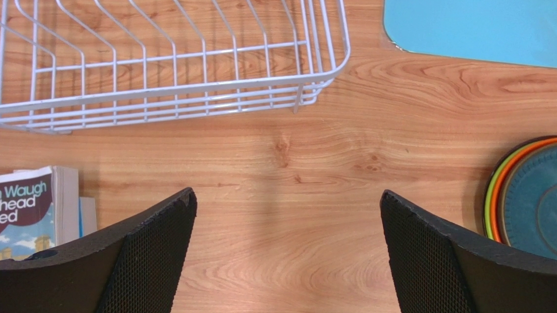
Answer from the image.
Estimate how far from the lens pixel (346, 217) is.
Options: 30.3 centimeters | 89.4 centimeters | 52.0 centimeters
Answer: 30.3 centimeters
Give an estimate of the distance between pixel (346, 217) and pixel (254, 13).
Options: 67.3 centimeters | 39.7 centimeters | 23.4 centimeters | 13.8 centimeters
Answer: 23.4 centimeters
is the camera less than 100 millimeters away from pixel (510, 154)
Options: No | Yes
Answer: No
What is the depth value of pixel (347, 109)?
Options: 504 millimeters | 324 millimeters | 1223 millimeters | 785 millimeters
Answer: 324 millimeters
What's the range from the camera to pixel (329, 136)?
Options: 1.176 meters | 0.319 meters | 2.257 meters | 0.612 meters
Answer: 0.319 meters
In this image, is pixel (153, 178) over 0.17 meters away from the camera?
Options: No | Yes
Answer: Yes
